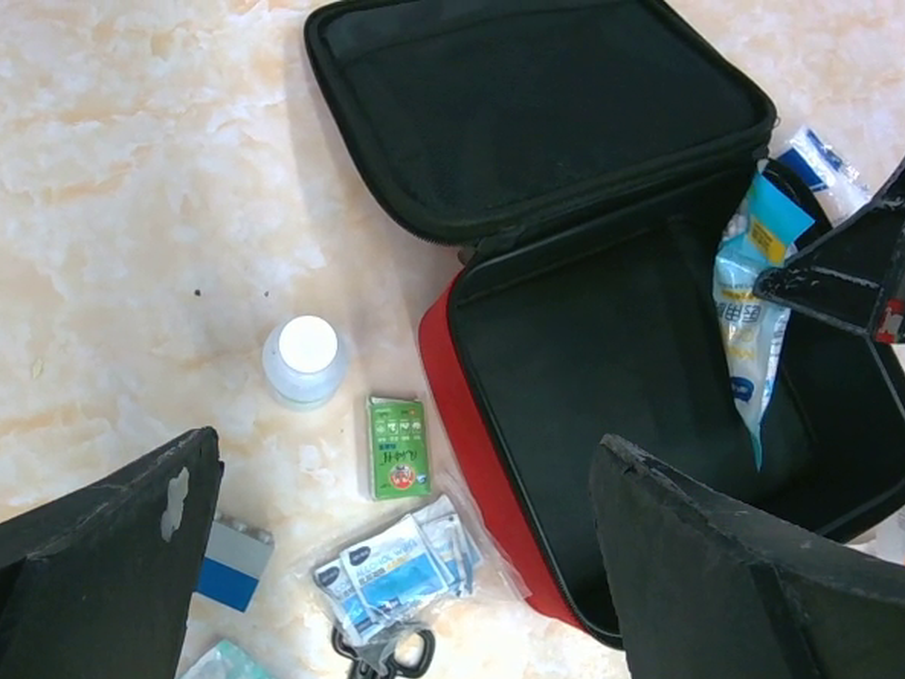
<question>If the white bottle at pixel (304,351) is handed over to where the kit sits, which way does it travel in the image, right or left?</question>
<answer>right</answer>
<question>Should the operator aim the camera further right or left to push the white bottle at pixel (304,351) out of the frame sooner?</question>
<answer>right</answer>
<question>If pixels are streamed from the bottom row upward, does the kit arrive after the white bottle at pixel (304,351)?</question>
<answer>yes</answer>
